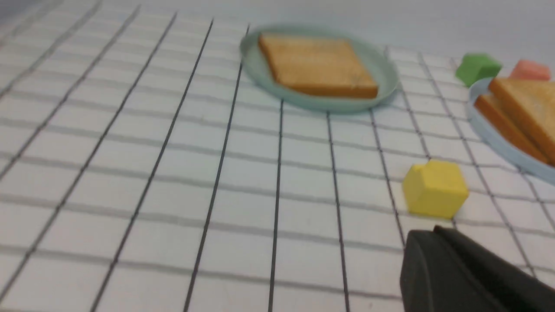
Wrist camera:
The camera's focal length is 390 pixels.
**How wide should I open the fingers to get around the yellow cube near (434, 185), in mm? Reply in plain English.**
Width-wise, the yellow cube near (434, 185) comes in at 51 mm.

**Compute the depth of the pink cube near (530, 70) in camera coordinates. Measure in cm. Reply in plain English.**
Along the camera's viewing axis, the pink cube near (530, 70) is 51 cm out.

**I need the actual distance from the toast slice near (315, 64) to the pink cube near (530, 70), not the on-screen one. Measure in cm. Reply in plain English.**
The toast slice near (315, 64) and the pink cube near (530, 70) are 29 cm apart.

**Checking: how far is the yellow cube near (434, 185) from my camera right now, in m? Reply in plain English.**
The range from the camera to the yellow cube near (434, 185) is 0.30 m.

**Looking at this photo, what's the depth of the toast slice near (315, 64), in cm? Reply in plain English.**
Along the camera's viewing axis, the toast slice near (315, 64) is 45 cm out.

